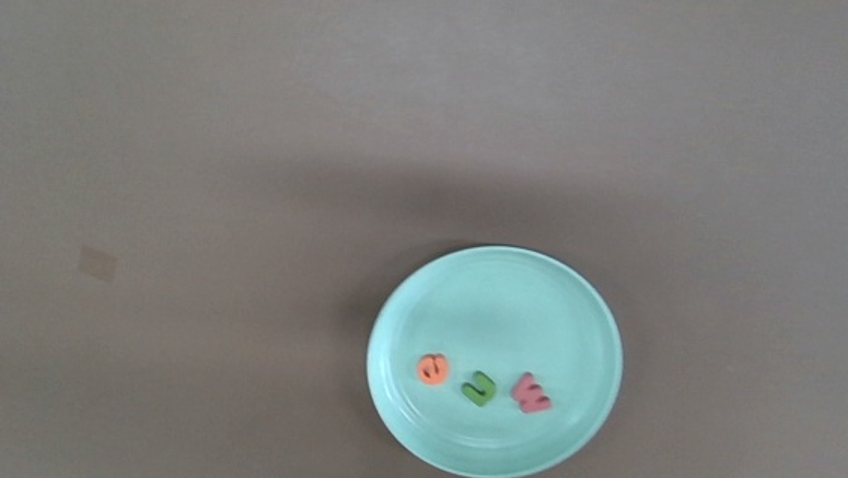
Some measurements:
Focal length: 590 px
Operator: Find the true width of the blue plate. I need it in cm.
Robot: 19.7 cm
